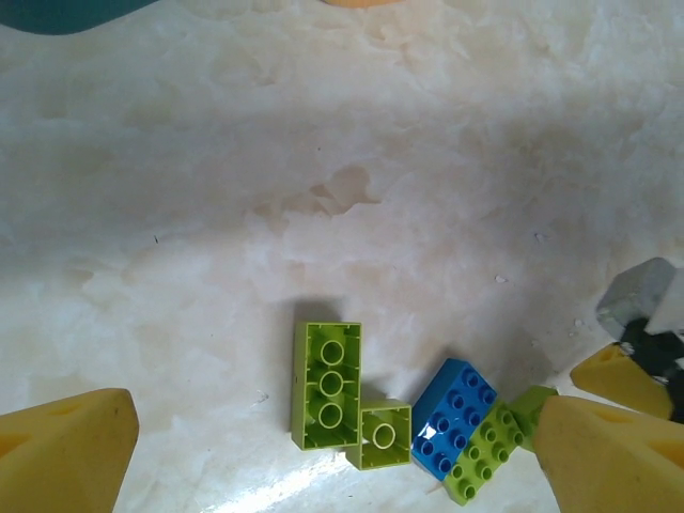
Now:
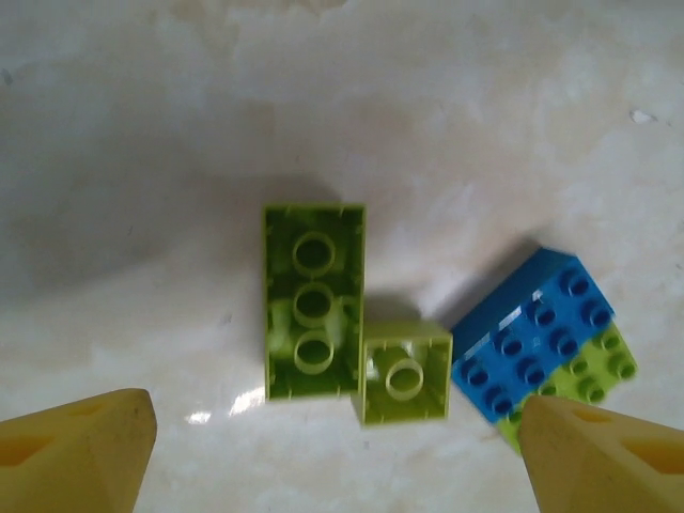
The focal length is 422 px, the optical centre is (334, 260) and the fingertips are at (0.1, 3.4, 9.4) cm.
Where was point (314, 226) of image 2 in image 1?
[333, 335]
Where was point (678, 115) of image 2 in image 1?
[518, 280]
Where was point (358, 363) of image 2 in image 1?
[357, 423]
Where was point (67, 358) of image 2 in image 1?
[155, 424]
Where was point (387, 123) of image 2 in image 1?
[366, 277]
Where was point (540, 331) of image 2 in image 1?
[457, 411]
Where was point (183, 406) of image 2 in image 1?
[229, 462]
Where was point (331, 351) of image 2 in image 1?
[341, 415]
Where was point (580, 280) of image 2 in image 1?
[473, 377]
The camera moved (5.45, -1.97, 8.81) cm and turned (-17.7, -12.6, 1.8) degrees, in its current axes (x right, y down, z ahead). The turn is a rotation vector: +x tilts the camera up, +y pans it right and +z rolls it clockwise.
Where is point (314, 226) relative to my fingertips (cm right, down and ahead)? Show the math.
Same point in image 1: (333, 335)
Lens distortion: small
With the camera's turn undone = (333, 335) rotated by (17.7, 12.6, -1.8) degrees = (428, 202)
Shift in x = 428 - 314 = 114 px
Pixels from centre = 428 - 334 = 94 px
Depth = (focal length * move right - pixels from centre * move ahead) / shift = (422 * 5.45 - 94 * 8.81) / 114 = (2299.9 - 828.14) / 114 = 1471.76 / 114 = 12.9 cm
Right of the camera = (x - centre x) * depth / focal length = (314 - 334) * 12.9 / 422 = -0.6 cm
Down from the camera = (y - centre y) * depth / focal length = (226 - 260) * 12.9 / 422 = -1.0 cm
Offset = (right, down, depth) - fingertips = (-0.6, -1.0, 12.9) - (0.1, 3.4, 9.4) = (-0.7, -4.4, 3.5) cm
Between the fingers? no
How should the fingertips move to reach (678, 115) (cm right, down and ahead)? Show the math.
Same point in image 1: (518, 280)
Lens distortion: small, but the parallax is too slight for a reliable depth
Depth by eye ≈ 16.7 cm
Right of the camera ≈ 13.8 cm
Down from the camera ≈ -5.8 cm
Offset = (right, down, depth) - fingertips = (13.8, -5.8, 16.7) - (0.1, 3.4, 9.4) = (13.7, -9.2, 7.3) cm
Between the fingers? no
